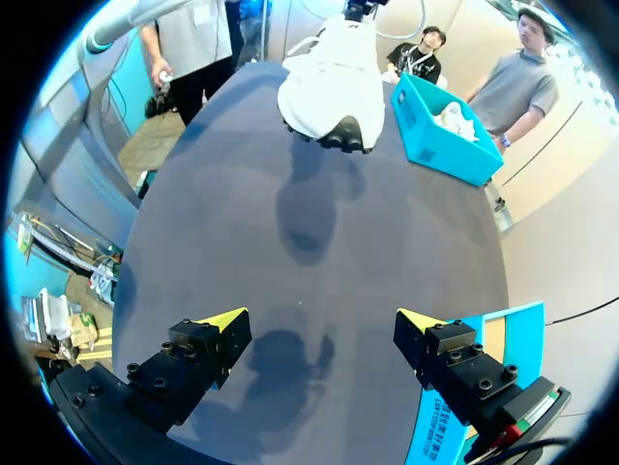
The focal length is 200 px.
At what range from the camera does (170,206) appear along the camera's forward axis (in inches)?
13.35

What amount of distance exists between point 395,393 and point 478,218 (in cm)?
50.6

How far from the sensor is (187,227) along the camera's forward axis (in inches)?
13.04

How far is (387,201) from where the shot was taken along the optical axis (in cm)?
42.3

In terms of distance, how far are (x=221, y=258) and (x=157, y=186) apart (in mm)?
266

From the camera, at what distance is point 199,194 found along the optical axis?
361mm

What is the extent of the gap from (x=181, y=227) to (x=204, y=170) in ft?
0.462

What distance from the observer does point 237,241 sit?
339 millimetres

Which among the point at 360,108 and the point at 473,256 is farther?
the point at 473,256

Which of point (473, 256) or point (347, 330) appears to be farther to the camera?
point (473, 256)

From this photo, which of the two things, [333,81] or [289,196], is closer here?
[333,81]

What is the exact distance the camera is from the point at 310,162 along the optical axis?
1.415ft

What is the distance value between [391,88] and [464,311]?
35.32 inches

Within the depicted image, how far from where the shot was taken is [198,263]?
311mm

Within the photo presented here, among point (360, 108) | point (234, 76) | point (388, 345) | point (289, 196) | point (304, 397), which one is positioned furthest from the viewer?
point (234, 76)

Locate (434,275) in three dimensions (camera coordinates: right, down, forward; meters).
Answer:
(0.232, 0.078, 0.374)

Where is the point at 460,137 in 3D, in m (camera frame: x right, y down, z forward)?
(0.341, -0.251, 0.375)

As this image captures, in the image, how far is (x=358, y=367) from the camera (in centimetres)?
28.8

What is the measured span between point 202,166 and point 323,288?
0.377m

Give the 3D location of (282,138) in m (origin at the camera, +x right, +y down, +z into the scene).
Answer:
(-0.100, -0.246, 0.451)

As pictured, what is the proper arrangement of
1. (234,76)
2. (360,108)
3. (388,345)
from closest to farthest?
1. (360,108)
2. (388,345)
3. (234,76)

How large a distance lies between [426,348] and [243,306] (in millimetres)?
295

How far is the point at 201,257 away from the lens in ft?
1.037
